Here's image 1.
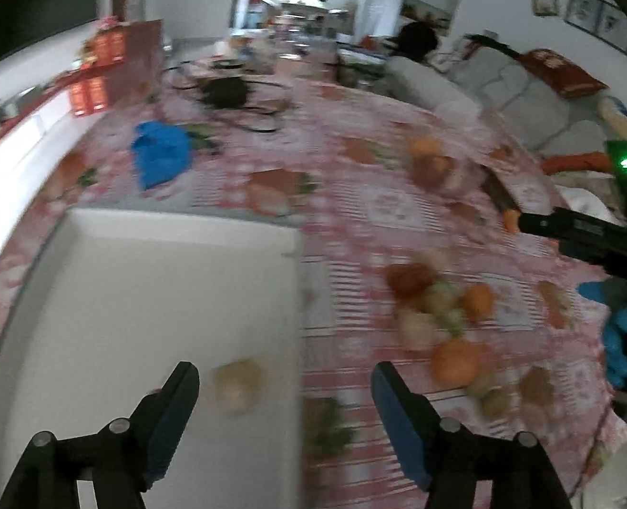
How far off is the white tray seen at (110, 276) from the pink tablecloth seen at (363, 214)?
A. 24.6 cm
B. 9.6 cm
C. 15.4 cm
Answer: A
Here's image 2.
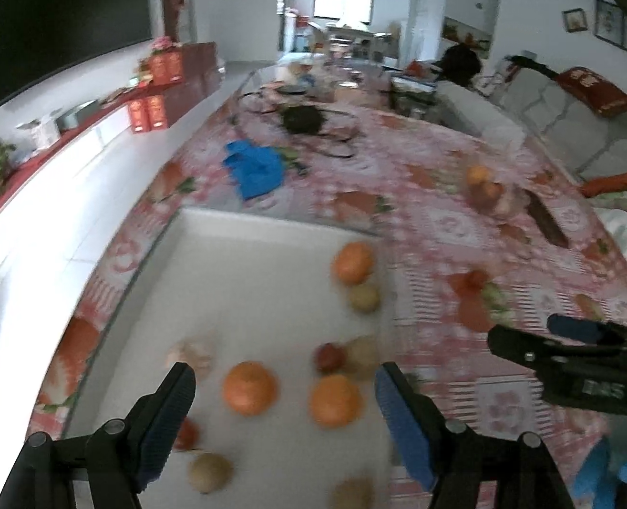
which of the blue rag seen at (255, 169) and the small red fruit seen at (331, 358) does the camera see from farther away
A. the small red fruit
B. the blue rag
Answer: B
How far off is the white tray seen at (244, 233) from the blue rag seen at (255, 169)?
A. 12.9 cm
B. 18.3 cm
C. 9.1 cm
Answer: A
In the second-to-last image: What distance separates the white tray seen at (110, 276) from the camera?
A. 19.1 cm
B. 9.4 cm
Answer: A
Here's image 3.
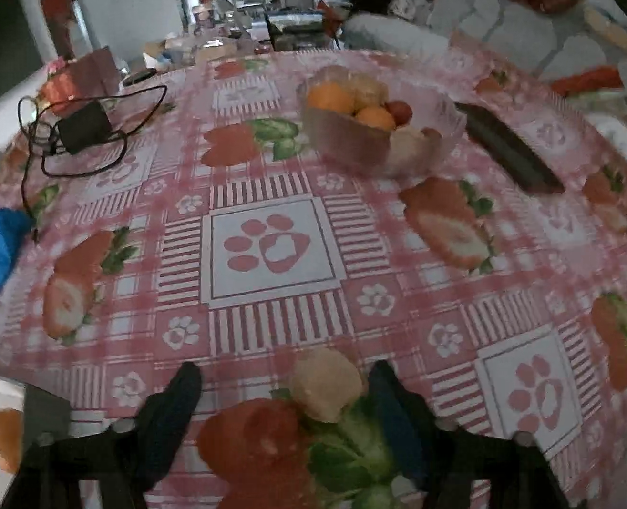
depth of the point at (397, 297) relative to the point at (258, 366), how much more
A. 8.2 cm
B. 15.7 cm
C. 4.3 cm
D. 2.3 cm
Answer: D
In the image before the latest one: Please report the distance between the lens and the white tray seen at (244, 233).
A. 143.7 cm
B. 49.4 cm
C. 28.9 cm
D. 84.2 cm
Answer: C
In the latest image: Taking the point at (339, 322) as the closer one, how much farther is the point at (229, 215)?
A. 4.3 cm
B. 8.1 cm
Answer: A
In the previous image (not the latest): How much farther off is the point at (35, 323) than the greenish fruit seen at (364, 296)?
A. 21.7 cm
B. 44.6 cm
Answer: B
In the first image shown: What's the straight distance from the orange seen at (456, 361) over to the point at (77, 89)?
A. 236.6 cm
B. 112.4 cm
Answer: A
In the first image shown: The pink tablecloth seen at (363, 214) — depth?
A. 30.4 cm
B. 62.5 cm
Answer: A
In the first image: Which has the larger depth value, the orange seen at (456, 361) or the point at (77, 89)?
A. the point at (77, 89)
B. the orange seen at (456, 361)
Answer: A
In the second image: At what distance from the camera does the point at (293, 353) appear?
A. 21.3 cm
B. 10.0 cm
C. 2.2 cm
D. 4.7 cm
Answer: A
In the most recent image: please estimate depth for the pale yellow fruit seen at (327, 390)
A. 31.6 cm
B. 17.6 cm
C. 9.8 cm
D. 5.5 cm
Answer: C
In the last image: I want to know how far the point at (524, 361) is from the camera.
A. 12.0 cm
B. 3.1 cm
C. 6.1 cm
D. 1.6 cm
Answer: A
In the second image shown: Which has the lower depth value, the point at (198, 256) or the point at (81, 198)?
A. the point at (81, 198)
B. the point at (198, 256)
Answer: B
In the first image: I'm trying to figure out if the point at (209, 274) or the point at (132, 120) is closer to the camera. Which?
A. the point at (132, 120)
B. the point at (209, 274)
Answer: B
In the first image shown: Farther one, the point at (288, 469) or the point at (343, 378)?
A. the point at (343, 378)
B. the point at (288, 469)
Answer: A
